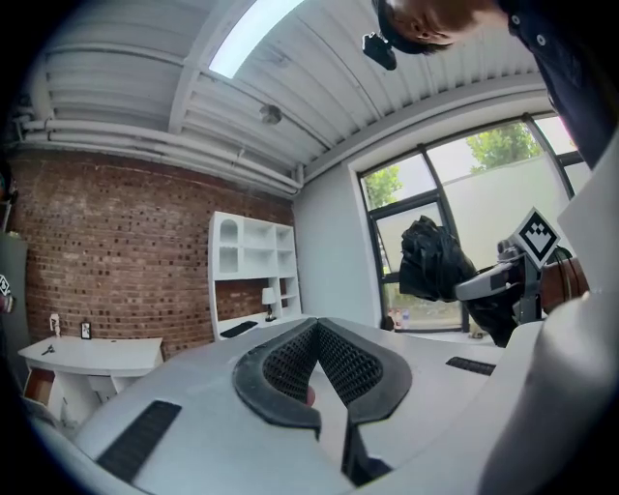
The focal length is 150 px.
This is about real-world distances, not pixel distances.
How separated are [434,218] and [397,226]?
18.14 inches

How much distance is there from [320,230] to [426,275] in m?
1.843

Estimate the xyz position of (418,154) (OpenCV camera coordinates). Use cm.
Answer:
(133.4, -117.8, 145.5)

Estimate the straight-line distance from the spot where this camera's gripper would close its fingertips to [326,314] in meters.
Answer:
1.935

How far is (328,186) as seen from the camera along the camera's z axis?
200.4 centimetres

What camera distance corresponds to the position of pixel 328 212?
6.457 ft

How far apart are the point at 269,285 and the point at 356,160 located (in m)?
1.987

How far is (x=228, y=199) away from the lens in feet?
5.502

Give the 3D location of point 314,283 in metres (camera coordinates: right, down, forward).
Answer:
(0.014, 0.530, 2.019)

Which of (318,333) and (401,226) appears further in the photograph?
(401,226)

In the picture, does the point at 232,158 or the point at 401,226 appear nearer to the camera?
the point at 232,158

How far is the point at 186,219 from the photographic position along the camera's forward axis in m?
1.267

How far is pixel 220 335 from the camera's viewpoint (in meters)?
1.044

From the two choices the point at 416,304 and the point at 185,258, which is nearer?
the point at 185,258

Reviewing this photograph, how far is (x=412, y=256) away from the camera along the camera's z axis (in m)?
0.231

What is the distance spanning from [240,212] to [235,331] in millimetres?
1399

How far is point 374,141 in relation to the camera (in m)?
1.536

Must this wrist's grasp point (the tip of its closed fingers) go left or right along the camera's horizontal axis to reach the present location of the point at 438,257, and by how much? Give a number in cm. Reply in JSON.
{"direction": "right", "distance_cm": 19.1}

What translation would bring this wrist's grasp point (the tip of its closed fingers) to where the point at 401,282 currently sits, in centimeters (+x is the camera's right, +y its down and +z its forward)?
(16.4, 1.8, 14.7)

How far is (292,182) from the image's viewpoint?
1949 millimetres

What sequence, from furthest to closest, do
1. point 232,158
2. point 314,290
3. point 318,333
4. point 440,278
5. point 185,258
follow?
point 314,290 → point 232,158 → point 185,258 → point 440,278 → point 318,333

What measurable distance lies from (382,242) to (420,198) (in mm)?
703

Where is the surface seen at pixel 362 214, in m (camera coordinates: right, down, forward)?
(0.594, -0.394, 1.730)

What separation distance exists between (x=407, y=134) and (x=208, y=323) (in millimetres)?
3030

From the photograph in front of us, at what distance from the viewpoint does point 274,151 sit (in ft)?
5.927

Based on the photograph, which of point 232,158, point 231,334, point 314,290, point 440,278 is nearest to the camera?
point 440,278

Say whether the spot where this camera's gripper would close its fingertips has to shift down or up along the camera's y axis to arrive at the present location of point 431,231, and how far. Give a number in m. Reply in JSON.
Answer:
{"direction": "up", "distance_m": 0.079}
